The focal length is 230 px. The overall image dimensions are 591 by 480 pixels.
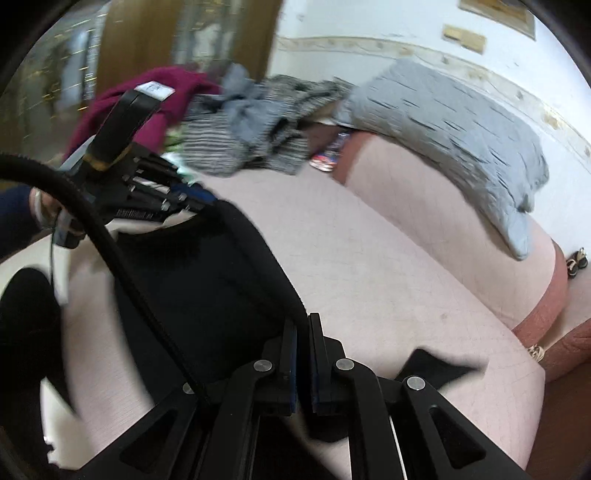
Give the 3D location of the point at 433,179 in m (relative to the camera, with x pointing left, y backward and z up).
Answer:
(-0.345, -0.470, 0.205)

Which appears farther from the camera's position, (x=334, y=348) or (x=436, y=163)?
(x=436, y=163)

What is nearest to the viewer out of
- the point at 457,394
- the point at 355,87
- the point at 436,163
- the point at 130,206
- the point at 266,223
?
the point at 130,206

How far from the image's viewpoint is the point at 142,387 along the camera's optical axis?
15.7cm

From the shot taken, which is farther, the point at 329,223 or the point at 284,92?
the point at 284,92

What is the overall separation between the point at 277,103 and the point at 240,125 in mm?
121

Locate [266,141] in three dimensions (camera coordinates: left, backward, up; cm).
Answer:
(7.8, -52.5, 30.9)

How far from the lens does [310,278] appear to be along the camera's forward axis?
0.324 meters

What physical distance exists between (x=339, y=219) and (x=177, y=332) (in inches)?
14.72

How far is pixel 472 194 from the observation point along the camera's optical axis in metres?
0.394

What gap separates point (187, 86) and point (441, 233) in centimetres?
75.2

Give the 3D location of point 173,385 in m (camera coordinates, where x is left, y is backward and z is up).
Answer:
(0.114, -0.166, -0.116)

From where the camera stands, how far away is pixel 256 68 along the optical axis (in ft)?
3.173

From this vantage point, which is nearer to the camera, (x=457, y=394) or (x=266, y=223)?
(x=457, y=394)

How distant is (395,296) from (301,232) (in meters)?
0.196

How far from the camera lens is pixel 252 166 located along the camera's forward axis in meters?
0.569

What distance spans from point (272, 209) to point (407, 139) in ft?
1.357

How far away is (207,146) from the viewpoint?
0.490 meters

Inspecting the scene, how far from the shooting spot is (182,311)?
0.724ft

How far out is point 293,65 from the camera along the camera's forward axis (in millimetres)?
940

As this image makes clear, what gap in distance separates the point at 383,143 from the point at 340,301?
50.0 centimetres

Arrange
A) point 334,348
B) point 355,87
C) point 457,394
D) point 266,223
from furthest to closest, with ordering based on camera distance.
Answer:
point 355,87
point 266,223
point 457,394
point 334,348

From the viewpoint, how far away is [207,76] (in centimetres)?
46.1
